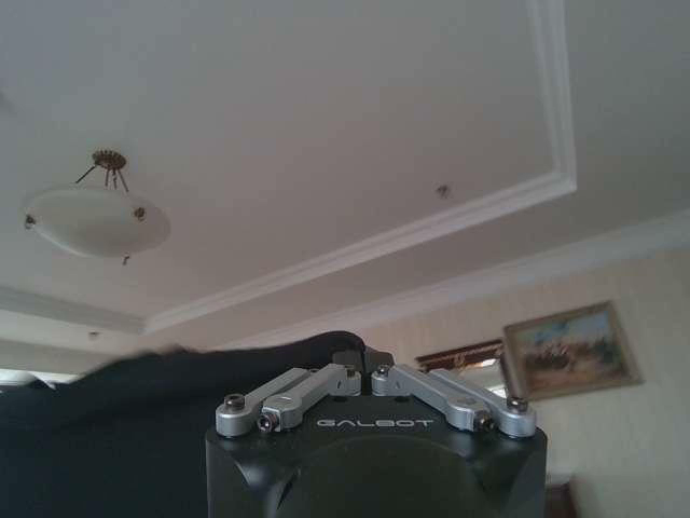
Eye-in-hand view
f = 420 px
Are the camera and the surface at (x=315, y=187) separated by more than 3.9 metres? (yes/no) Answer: No
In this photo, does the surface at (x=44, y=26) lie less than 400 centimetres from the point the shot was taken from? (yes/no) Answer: Yes
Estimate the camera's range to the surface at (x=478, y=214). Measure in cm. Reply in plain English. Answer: The depth of the surface at (x=478, y=214) is 271.8 centimetres.
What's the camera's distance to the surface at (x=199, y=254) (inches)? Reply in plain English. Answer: In this image, the depth of the surface at (x=199, y=254) is roughly 116.4 inches.
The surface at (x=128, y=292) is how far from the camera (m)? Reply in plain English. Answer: The depth of the surface at (x=128, y=292) is 3.397 metres.
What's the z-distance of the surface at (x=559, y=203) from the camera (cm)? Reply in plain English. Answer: Relative to the camera, the surface at (x=559, y=203) sits at a depth of 262.6 centimetres.
